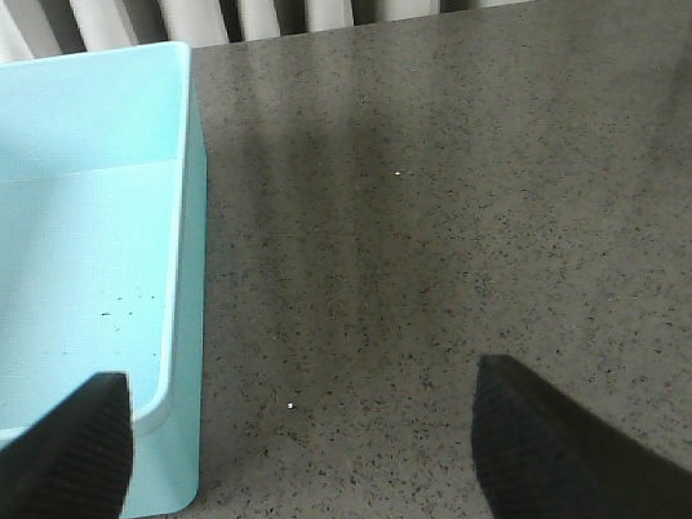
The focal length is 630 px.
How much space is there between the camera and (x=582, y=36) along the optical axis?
62.1 cm

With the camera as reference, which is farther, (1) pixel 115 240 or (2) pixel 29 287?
(1) pixel 115 240

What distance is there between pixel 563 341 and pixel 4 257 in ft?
1.261

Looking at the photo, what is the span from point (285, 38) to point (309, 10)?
38mm

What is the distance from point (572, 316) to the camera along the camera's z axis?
39.1 centimetres

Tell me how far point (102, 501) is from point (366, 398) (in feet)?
0.888

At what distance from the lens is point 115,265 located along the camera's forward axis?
0.440 meters

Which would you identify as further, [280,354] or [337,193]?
[337,193]

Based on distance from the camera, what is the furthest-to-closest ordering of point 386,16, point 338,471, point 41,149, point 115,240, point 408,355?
1. point 386,16
2. point 41,149
3. point 115,240
4. point 408,355
5. point 338,471

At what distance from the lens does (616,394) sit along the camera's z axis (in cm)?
35.4

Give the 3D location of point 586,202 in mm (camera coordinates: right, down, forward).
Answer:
(171, -41, 460)

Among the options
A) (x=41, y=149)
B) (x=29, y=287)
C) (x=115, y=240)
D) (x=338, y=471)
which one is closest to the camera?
(x=338, y=471)

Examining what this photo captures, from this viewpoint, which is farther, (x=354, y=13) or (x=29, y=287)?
(x=354, y=13)

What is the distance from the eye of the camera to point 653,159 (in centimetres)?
48.8

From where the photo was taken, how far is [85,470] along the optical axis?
0.090 meters

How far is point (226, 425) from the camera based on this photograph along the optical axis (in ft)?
1.153

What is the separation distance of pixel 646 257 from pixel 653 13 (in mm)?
348

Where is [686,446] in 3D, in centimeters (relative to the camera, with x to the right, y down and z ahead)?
(17.1, 9.4, 33.2)

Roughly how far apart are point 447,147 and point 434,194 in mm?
59

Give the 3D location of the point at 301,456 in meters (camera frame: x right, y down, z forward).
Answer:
(-0.024, 0.104, 0.337)

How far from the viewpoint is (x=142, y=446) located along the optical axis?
258 mm

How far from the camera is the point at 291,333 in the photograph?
1.290ft

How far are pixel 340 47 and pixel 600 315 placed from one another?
0.389 meters
